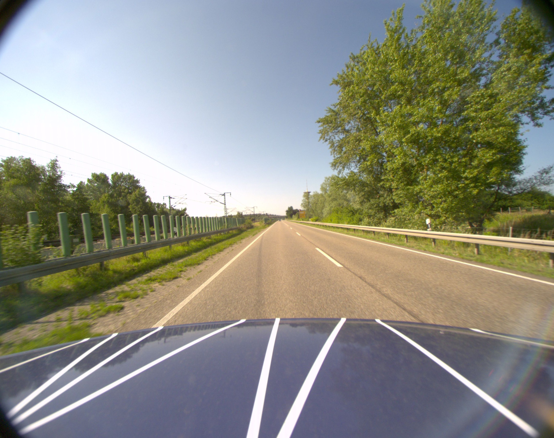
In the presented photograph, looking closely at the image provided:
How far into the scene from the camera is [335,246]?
11.2 m

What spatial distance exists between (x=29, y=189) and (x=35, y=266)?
4300 centimetres

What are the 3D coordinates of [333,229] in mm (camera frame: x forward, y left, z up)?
(26780, -7589, -1130)

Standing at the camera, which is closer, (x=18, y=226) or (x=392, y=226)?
(x=392, y=226)

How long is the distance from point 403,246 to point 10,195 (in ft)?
168

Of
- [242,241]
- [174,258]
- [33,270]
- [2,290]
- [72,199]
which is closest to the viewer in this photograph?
[2,290]

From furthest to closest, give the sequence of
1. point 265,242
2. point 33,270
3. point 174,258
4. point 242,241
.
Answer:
point 242,241 → point 265,242 → point 174,258 → point 33,270

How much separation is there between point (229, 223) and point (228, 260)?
14.7 m

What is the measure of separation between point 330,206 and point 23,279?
4013 cm

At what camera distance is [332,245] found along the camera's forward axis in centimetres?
1184

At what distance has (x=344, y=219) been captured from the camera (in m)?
26.4

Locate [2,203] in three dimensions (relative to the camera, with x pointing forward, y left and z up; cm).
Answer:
(2630, 3723, 240)

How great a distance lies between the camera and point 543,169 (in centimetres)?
2253

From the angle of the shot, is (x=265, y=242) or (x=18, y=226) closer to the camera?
(x=265, y=242)

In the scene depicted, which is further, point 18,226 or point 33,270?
point 18,226

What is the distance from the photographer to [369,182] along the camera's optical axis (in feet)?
76.9

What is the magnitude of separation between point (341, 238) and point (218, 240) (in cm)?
1002

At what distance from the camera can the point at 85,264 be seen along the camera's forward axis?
17.8 feet

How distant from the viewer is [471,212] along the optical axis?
13868 mm

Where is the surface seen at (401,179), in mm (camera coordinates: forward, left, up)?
(22659, -14339, 4815)

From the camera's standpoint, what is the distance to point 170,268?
7.63 meters

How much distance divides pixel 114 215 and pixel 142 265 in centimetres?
5321

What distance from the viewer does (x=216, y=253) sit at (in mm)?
9901
